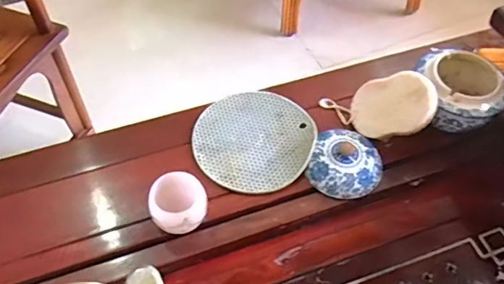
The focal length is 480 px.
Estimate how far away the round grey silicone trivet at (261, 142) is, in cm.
63.5
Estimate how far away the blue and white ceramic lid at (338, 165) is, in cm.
59.9
